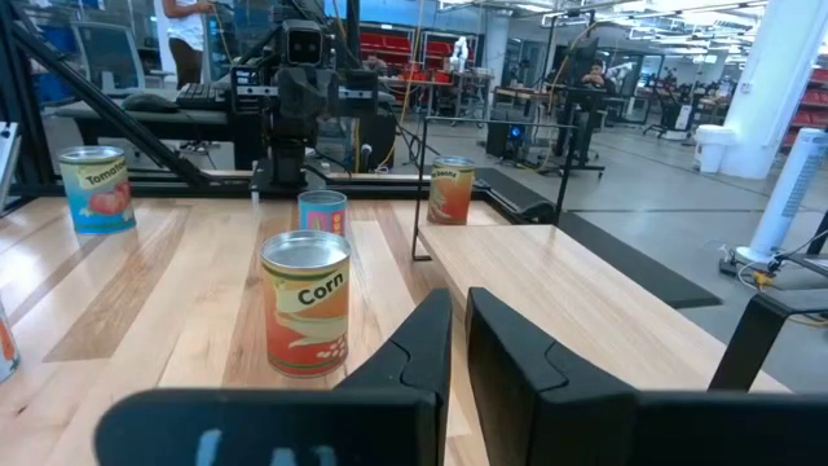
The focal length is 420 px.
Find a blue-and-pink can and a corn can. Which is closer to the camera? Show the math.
Blue-and-pink can: pixel (324, 202), depth ≈ 43.5 cm
Corn can: pixel (453, 170), depth ≈ 62.9 cm
Depths: 43.5 < 62.9
Answer: blue-and-pink can
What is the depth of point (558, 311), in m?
0.37
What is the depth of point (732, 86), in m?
4.78
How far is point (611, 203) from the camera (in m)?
3.77
